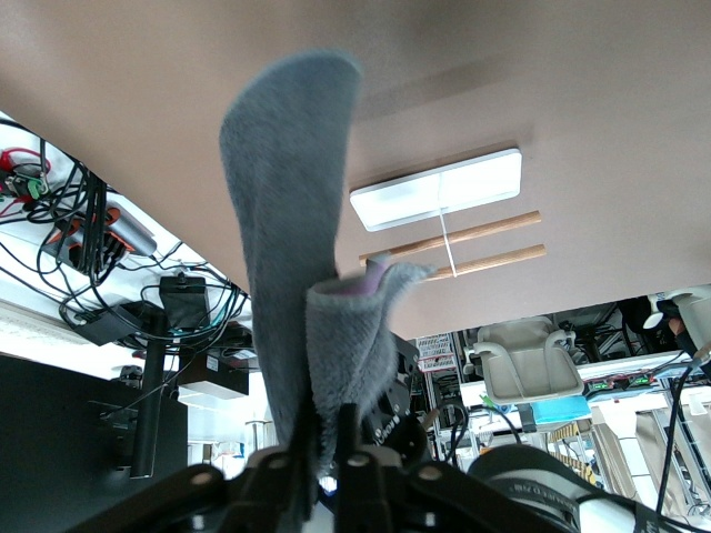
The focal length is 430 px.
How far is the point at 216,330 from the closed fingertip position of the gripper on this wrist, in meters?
0.826

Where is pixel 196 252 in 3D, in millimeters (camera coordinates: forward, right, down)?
(716, -271, -26)

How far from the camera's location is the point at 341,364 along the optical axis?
145 mm

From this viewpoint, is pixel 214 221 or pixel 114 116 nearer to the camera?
pixel 114 116

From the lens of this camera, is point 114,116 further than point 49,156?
No

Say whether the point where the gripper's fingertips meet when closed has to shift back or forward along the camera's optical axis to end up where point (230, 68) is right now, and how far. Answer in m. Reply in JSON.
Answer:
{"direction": "forward", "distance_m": 0.256}

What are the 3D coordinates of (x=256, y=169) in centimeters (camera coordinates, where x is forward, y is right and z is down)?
(16.0, -3.8, -3.7)

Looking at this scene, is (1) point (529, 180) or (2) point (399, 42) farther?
(1) point (529, 180)

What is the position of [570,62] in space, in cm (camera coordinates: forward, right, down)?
(45.6, 22.7, -22.0)

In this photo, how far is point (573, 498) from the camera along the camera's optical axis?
364mm

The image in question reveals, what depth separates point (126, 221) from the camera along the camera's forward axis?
2.039ft

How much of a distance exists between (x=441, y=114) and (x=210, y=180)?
0.997ft

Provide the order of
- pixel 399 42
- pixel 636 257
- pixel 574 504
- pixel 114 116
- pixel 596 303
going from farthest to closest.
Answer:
pixel 596 303 > pixel 636 257 > pixel 114 116 > pixel 399 42 > pixel 574 504

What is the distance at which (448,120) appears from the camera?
0.515 metres

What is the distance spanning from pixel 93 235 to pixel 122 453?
52.0 cm

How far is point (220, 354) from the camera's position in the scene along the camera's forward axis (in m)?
1.066

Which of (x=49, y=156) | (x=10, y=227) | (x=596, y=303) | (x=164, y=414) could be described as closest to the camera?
(x=49, y=156)

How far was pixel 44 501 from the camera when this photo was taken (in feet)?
2.252

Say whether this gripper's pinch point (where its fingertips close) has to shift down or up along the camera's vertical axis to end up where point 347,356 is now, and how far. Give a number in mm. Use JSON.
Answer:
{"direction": "up", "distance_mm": 30}

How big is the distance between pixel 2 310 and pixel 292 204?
93.0cm

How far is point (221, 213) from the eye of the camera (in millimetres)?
628

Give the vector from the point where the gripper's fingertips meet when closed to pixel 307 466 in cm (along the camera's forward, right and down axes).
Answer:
(-3.7, -0.4, -0.1)

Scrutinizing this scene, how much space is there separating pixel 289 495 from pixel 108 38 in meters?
0.433

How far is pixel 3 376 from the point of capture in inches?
27.18

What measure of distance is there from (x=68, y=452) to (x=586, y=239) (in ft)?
3.365

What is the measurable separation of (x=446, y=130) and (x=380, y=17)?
0.567ft

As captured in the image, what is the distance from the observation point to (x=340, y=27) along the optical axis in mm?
397
